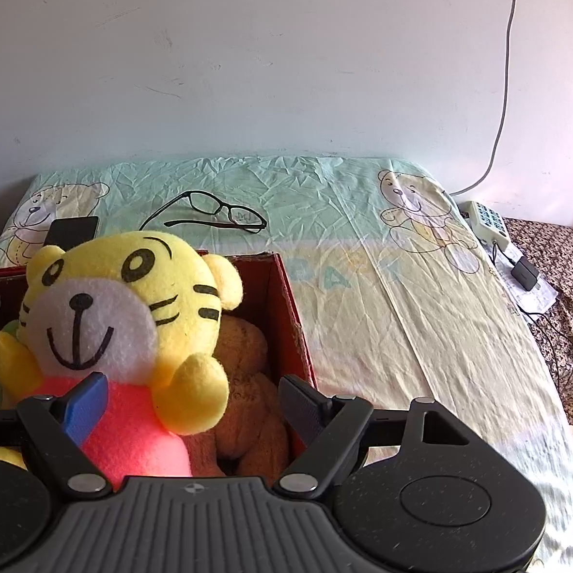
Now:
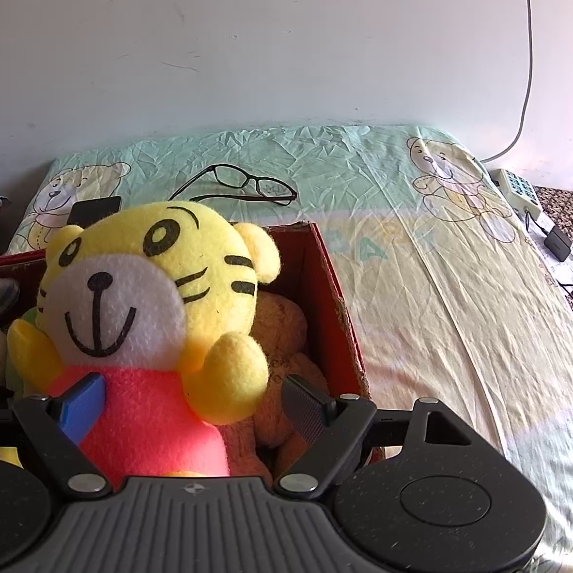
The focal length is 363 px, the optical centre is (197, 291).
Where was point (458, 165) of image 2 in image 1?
[427, 198]
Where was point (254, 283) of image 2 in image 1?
[218, 310]
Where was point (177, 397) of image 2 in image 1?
[146, 407]
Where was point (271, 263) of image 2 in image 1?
[234, 291]
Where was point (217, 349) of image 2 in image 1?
[185, 368]
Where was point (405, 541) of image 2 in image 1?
on the gripper
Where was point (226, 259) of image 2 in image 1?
[194, 288]
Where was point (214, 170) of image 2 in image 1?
[189, 196]
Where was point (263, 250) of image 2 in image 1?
[227, 280]
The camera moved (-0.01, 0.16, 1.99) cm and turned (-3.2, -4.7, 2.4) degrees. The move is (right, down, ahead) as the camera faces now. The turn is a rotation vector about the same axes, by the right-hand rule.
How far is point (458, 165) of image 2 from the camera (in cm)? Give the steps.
Same point in image 1: (427, 198)
Lens distortion: too large to triangulate
Depth ≈ 46.1 cm
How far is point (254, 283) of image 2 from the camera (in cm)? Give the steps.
Same point in image 1: (218, 310)
Lens distortion: small
With the camera's turn undone = (218, 310) rotated by (3.2, 4.7, -2.4) degrees = (248, 288)
Shift in x = 248 - 254 = -6 px, too small to triangulate
Depth ≈ 16.8 cm
